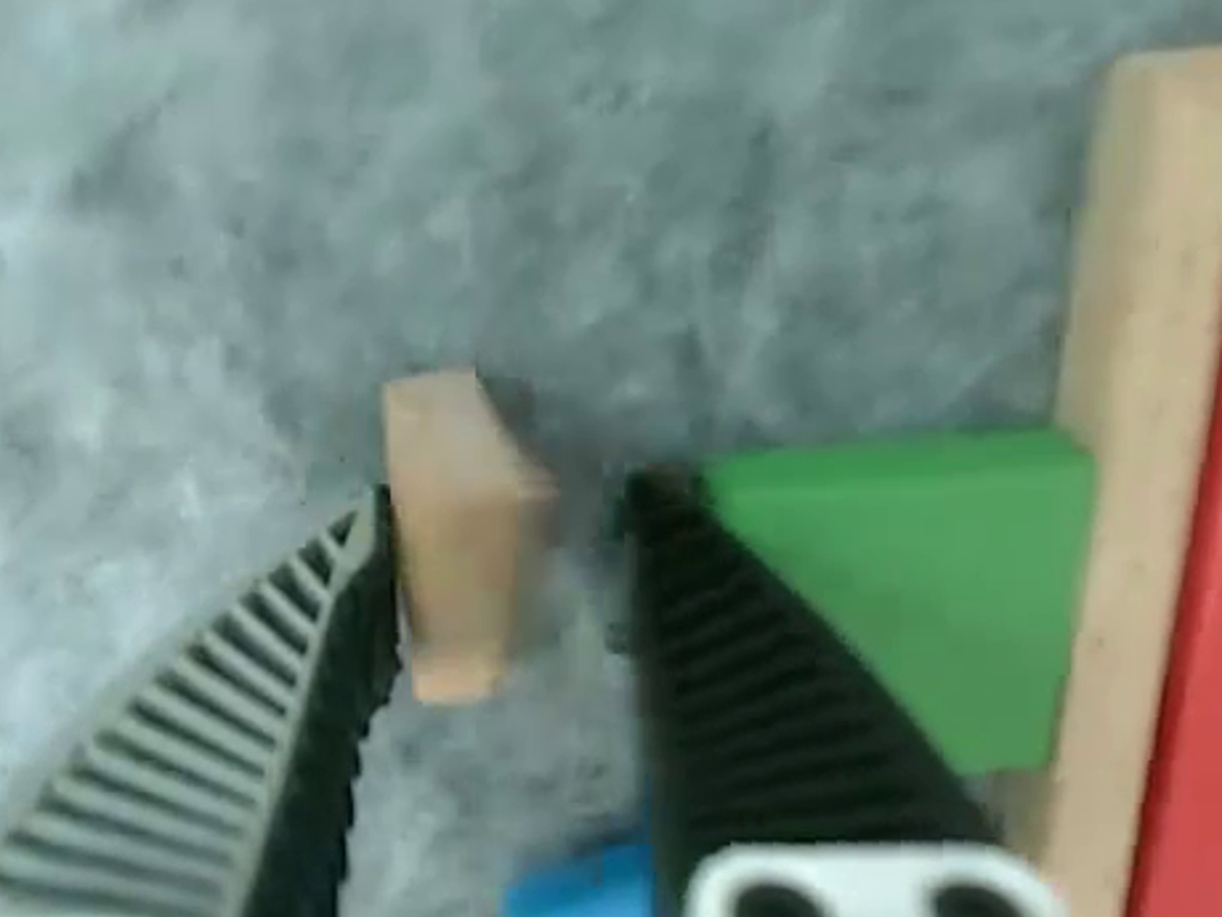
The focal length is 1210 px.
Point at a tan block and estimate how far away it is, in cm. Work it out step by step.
Location: (460, 538)
Endpoints: (458, 367), (495, 689)
Size in pixels = √((495 - 458)² + (689 - 367)²) = 324 px
Actual size ≈ 2.9 cm
Distance from the camera = focal length · actual size / size in pixels = 1210 · 2.9 / 324 = 10.8 cm
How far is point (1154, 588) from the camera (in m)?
0.111
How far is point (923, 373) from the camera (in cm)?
11.0
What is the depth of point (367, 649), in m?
0.105
